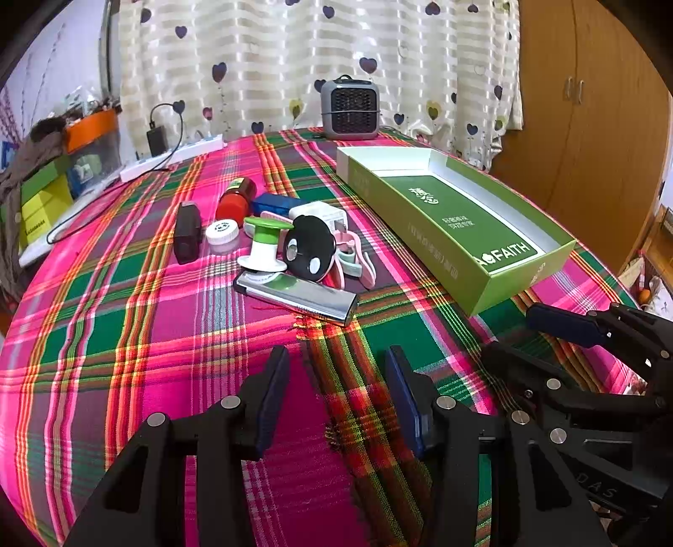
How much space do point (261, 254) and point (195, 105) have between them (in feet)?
2.48

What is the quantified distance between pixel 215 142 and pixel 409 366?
56.5 centimetres

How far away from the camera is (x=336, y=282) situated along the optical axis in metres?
0.16

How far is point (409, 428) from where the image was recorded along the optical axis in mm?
76

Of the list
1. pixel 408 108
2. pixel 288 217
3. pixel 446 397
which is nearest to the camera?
pixel 446 397

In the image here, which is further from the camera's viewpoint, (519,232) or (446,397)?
(519,232)

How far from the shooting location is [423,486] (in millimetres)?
79

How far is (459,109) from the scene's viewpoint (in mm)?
745

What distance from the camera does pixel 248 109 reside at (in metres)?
0.59

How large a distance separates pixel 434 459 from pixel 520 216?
10.12 inches

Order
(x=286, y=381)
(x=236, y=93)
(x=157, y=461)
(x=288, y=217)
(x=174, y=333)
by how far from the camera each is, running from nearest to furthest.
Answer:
(x=157, y=461), (x=286, y=381), (x=174, y=333), (x=288, y=217), (x=236, y=93)

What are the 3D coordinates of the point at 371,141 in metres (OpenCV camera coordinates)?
(0.073, -0.297, 0.471)

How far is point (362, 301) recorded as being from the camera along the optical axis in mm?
156

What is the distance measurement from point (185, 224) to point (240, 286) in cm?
8.3

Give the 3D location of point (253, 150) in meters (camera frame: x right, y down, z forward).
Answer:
(-0.153, -0.254, 0.420)

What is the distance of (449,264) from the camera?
15.3 centimetres

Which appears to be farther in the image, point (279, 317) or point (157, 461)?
point (279, 317)

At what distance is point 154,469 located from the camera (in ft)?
0.14

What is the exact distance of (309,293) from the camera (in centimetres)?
14.6

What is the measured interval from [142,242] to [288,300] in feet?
0.62

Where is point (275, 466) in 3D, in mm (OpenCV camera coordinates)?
(-25, 76, 87)

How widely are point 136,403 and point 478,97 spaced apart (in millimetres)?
1165
